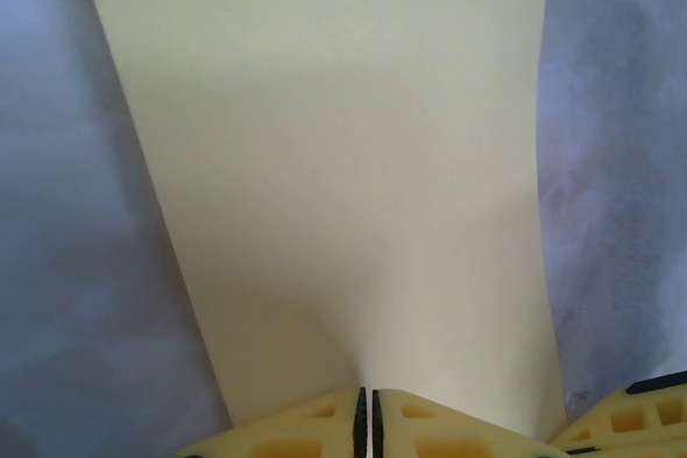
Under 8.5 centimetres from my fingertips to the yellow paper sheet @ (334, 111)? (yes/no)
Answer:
yes
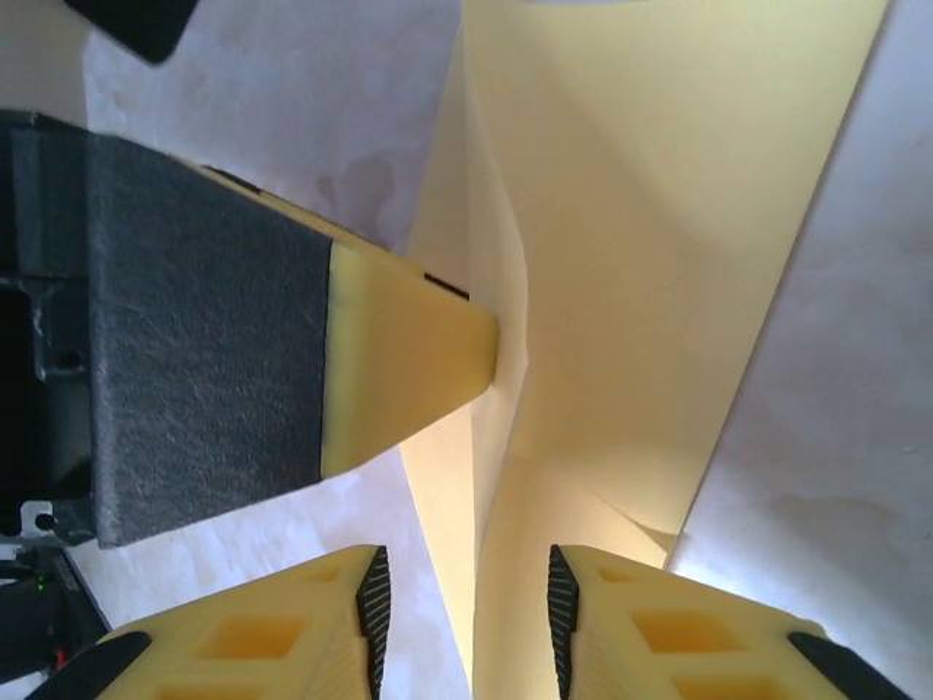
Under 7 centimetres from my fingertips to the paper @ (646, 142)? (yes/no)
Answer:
no
